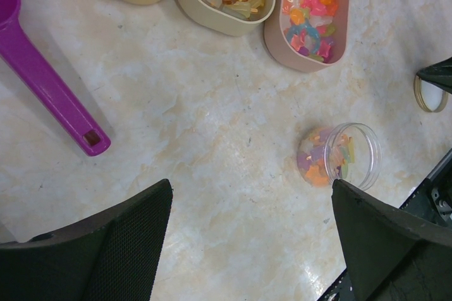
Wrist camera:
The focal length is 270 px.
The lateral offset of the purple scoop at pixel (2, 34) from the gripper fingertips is 18cm left.
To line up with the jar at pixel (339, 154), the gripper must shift right.
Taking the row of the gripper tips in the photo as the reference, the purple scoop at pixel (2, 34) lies above it.
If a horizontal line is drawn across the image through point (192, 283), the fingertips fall above it.
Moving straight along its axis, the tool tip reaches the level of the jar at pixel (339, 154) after 13cm.
